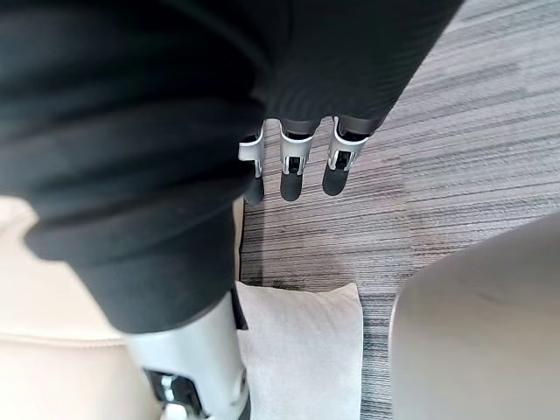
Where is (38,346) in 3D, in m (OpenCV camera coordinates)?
(-0.320, 0.171, 0.356)

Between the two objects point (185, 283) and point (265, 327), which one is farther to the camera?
point (265, 327)

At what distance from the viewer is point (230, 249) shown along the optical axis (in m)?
0.071

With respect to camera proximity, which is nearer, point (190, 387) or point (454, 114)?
point (190, 387)

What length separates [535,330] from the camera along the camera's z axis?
4.43 inches

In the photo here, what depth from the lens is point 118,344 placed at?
1.149ft

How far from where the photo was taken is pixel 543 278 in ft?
0.385

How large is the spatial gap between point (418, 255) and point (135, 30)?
59.7 cm

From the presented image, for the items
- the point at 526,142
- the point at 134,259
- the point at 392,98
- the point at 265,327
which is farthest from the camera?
the point at 526,142

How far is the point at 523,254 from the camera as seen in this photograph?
0.126 metres

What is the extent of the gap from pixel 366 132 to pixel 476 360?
11.6 cm

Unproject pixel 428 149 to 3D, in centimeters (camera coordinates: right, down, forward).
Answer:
(34.0, -15.8, 57.9)

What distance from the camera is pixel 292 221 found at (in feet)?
2.212

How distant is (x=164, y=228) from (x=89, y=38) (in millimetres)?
33

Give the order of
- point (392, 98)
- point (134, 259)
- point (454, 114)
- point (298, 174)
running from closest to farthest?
1. point (134, 259)
2. point (392, 98)
3. point (298, 174)
4. point (454, 114)

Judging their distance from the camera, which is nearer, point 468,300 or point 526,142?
point 468,300

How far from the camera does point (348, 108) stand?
0.089 meters

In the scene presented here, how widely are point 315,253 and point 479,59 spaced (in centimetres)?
56.5

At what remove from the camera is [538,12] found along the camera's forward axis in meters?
0.547

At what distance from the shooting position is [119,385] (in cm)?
33.6

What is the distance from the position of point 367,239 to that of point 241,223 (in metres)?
0.334

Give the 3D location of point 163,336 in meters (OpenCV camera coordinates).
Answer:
(-0.025, 0.026, 0.061)
